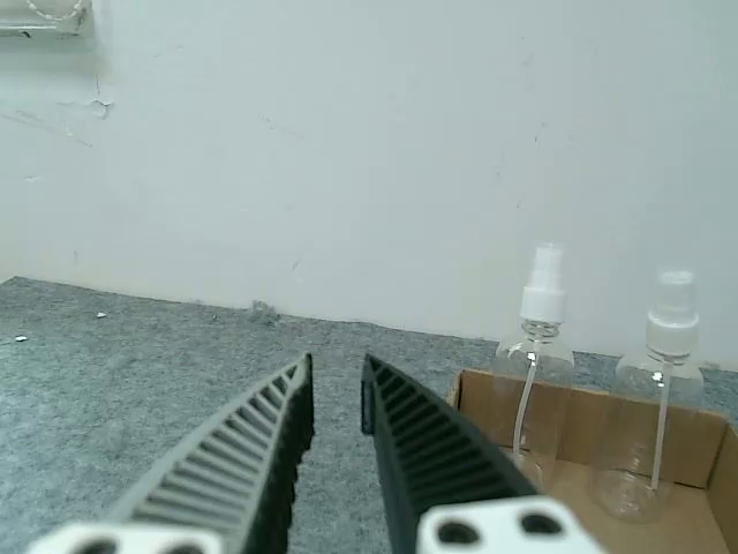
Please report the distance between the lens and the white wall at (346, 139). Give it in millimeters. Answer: approximately 451 mm
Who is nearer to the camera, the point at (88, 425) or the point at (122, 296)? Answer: the point at (88, 425)
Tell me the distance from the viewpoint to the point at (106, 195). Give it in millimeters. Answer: approximately 515 mm
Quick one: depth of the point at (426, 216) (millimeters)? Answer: approximately 462 mm
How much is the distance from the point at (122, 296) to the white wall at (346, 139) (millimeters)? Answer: approximately 293 mm
